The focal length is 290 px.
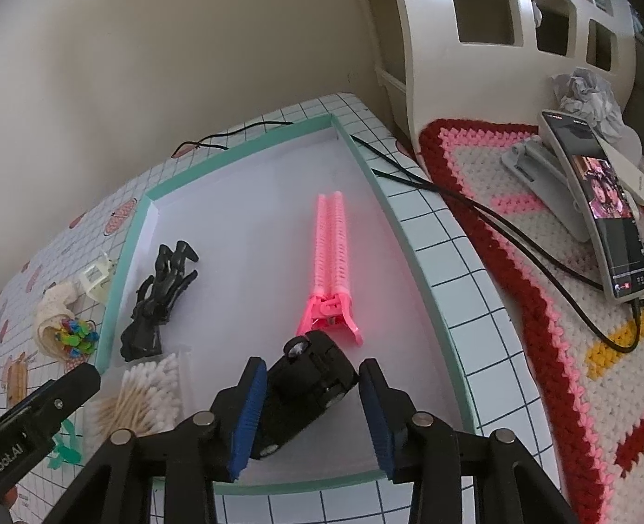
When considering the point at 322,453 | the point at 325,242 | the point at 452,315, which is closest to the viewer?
the point at 322,453

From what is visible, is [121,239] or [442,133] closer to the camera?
[442,133]

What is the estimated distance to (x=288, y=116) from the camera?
36.3 centimetres

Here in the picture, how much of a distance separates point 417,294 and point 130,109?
22.02 inches

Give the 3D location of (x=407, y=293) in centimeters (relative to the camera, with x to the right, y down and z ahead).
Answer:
(4.9, 1.8, 15.9)

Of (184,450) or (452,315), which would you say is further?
(452,315)

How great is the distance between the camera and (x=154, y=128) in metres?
0.433

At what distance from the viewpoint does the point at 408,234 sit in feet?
0.628

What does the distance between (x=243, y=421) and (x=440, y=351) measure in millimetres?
101

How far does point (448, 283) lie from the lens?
162 mm

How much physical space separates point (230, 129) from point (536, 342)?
44.9 cm

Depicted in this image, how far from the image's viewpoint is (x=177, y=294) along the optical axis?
183mm

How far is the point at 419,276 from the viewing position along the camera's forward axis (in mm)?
147

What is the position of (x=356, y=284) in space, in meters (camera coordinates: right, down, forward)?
(0.021, 0.013, 0.172)

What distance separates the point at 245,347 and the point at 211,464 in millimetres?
111

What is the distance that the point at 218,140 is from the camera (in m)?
0.379

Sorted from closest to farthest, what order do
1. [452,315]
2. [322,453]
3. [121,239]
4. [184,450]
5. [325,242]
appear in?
[184,450]
[322,453]
[452,315]
[325,242]
[121,239]

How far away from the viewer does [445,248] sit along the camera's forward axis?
0.581ft

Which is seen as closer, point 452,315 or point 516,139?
point 452,315

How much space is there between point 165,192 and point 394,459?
0.327 m

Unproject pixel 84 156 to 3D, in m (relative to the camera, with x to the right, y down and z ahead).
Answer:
(-0.488, -0.239, 0.415)

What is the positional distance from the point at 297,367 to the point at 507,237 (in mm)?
163

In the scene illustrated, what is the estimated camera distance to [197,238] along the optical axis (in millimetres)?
240
